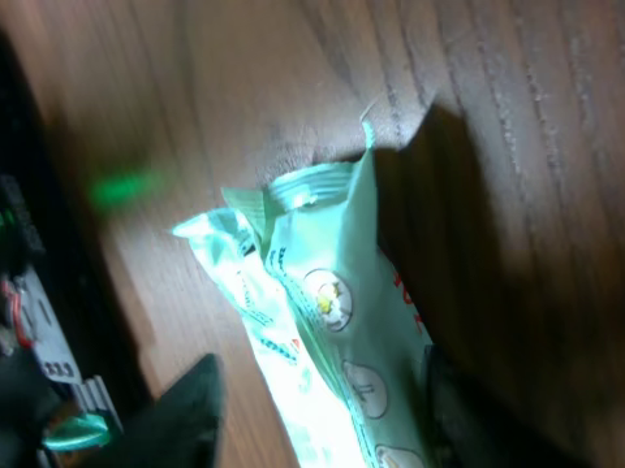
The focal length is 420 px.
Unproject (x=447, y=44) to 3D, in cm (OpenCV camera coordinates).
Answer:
(2.9, -4.0, 8.9)

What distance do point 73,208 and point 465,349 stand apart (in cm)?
22.3

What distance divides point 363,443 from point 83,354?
20.0 cm

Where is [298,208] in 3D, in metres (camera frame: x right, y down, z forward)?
(-0.003, -0.006, 0.101)

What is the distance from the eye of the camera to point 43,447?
40.23 inches

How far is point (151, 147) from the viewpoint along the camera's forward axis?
0.17 m

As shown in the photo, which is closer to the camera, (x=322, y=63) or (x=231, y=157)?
(x=322, y=63)

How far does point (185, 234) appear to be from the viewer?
5.22 inches

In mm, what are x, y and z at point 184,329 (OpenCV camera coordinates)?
(-61, 45, 201)

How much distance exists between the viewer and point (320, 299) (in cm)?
9.2

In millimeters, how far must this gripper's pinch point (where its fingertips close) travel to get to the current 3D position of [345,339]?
14

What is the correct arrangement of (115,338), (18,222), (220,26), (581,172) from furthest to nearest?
(115,338)
(18,222)
(220,26)
(581,172)

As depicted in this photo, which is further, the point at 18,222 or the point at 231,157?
the point at 18,222

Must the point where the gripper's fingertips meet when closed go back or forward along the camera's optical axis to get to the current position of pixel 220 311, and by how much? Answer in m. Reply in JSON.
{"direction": "forward", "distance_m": 0.081}

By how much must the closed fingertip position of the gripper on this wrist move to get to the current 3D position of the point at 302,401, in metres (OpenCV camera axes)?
(-0.003, 0.011, 0.019)

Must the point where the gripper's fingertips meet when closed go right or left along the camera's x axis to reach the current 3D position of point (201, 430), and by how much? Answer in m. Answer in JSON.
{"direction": "left", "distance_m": 0.021}

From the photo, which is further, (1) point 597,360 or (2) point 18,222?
(2) point 18,222

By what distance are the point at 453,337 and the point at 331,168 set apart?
2.13 inches

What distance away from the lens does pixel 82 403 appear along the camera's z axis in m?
0.27

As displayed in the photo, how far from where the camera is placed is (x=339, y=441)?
0.348 feet

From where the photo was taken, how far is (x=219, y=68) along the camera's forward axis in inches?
5.27

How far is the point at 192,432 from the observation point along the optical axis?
0.07 m

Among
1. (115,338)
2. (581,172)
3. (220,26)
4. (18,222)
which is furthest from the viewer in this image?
(115,338)

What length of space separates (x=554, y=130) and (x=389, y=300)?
0.165 ft

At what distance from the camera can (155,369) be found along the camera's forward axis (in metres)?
0.24

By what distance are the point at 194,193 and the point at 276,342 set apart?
2.88 inches

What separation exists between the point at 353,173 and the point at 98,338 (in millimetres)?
210
